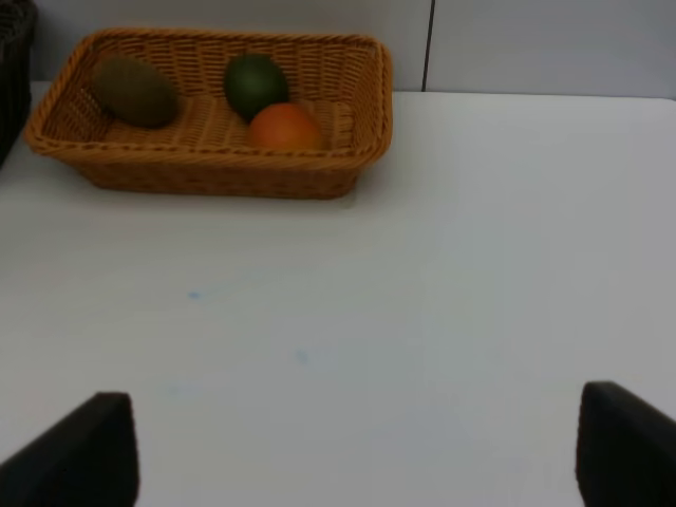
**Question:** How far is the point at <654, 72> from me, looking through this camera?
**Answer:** 64.0 centimetres

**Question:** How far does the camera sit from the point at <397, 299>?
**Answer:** 48.1 centimetres

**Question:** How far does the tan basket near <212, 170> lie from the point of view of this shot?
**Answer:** 51.8 centimetres

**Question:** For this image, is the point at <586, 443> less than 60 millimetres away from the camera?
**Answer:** no

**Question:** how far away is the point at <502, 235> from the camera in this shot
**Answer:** 52.7 centimetres

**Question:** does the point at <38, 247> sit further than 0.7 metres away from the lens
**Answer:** no

